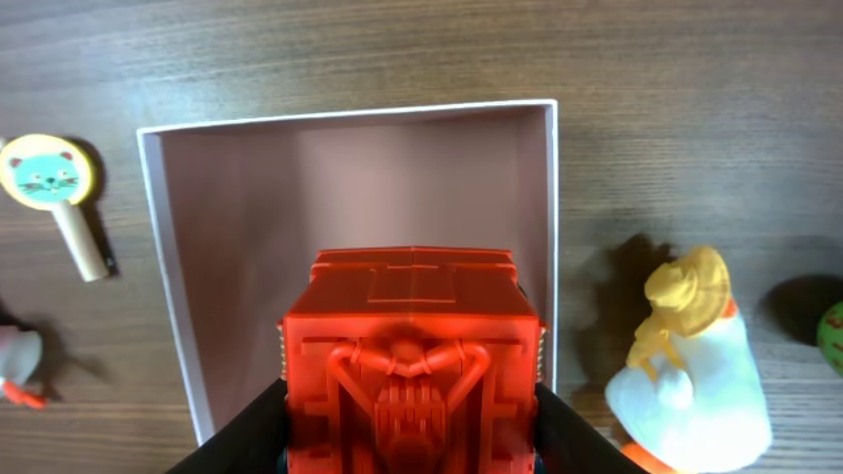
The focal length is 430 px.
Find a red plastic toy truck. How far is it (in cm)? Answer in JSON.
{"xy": [411, 327], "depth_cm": 7.3}
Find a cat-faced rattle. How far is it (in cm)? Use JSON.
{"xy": [45, 165], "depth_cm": 27.5}
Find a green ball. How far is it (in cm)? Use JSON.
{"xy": [830, 331], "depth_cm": 26.7}
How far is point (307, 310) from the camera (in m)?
0.074
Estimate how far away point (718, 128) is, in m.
0.270
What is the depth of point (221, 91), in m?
0.279
